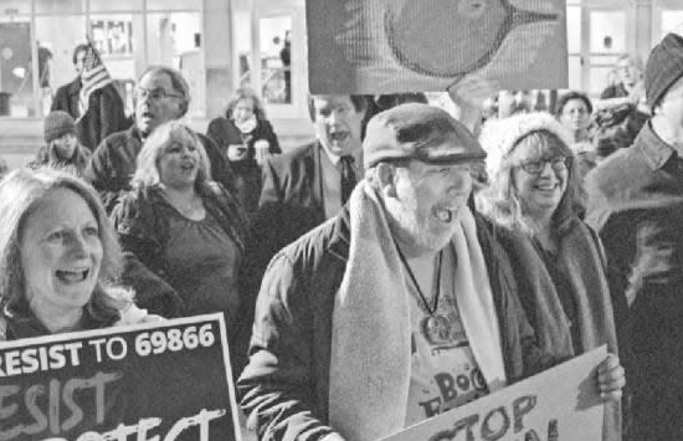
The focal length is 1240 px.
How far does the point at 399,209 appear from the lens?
3.10 m

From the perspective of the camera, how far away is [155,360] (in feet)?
9.64

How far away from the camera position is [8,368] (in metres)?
2.81

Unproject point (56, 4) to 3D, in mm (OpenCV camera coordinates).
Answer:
(-4996, -3787, 22015)

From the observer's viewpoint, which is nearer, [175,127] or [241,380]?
[241,380]

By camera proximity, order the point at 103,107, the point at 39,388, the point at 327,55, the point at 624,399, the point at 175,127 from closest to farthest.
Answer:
1. the point at 39,388
2. the point at 327,55
3. the point at 624,399
4. the point at 175,127
5. the point at 103,107

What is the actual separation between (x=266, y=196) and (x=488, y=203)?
170 cm

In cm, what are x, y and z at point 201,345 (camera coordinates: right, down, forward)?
(-34, 30, 298)

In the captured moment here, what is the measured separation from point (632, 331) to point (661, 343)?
0.11 meters

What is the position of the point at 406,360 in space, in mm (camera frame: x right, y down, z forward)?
(160, 345, 3032)

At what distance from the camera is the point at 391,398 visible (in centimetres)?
301

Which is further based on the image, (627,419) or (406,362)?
(627,419)

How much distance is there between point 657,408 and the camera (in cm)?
433

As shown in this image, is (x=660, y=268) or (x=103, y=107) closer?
(x=660, y=268)

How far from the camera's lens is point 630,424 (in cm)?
435

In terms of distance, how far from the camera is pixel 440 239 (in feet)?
10.1

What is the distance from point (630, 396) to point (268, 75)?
1696 centimetres

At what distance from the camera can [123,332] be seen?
293 centimetres

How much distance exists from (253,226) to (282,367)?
2547 millimetres

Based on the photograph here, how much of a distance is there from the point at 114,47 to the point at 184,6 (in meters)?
1.54

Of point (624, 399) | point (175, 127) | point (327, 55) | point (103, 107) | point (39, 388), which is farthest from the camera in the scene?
point (103, 107)

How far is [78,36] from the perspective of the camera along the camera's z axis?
2206 cm

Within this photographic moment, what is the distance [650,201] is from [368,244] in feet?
5.37
